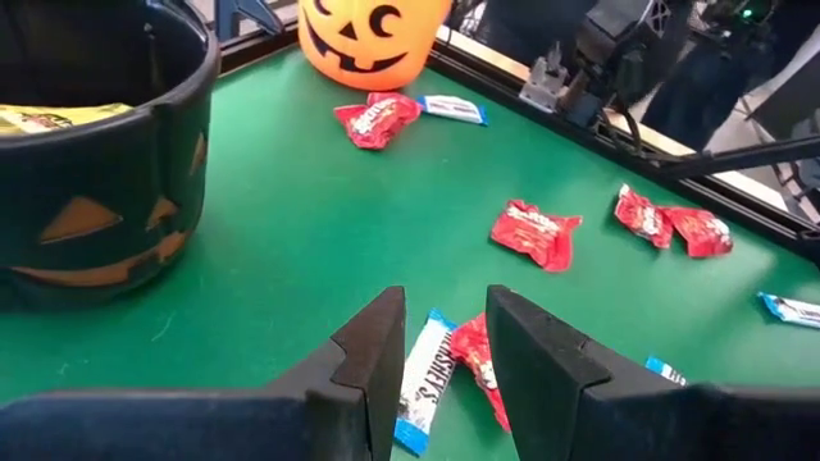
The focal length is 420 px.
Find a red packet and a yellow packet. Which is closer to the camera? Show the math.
Red packet: at (533, 232), depth ≈ 38.4 cm
Yellow packet: at (32, 119), depth ≈ 20.9 cm
Comparison: 20.9 < 38.4
Closer to the camera: yellow packet
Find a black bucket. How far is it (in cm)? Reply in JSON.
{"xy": [104, 178], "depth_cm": 16.5}
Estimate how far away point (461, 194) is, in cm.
40.9
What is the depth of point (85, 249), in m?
0.186
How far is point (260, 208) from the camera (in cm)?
32.4
